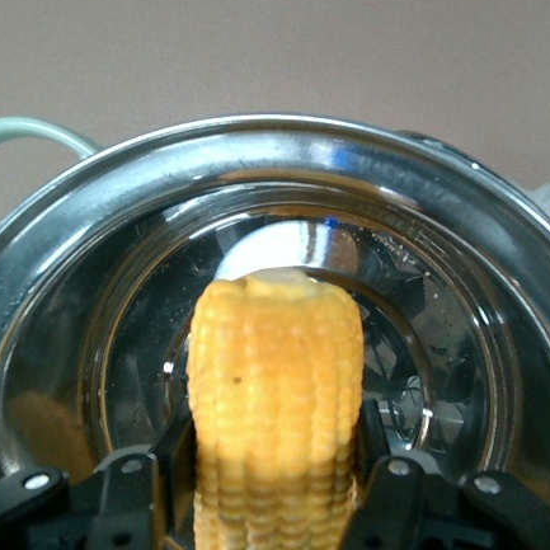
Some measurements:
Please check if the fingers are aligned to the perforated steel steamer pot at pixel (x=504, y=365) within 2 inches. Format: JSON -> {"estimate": false}
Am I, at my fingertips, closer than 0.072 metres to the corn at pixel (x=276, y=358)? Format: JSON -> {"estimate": true}
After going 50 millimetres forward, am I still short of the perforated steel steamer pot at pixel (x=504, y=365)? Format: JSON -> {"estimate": false}
